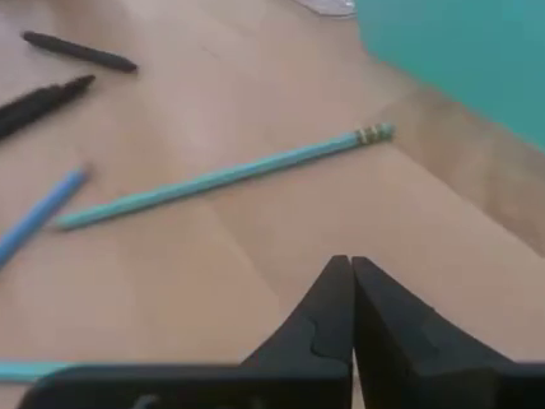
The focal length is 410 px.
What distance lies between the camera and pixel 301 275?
175 mm

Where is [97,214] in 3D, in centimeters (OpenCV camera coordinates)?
(-9.0, 0.5, 22.3)

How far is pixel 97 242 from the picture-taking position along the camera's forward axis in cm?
21.4

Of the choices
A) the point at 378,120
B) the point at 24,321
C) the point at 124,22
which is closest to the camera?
the point at 24,321

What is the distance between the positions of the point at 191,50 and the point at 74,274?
0.657ft

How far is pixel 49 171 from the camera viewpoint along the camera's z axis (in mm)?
262

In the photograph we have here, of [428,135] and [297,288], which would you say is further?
[428,135]

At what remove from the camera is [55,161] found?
0.27 m

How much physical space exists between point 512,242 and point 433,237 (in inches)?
1.28

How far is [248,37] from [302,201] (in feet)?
0.59

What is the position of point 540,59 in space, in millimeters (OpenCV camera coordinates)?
(116, -63, 164)

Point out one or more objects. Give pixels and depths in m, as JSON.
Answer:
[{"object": "teal pencil", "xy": [218, 177], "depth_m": 0.220}]

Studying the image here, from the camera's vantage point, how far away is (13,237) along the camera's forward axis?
223 mm

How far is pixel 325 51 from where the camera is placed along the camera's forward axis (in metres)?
0.29

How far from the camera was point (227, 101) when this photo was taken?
27.2cm

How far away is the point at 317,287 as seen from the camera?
8.1 cm

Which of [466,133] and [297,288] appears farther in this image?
[466,133]

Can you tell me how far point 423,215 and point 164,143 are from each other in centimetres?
15.9
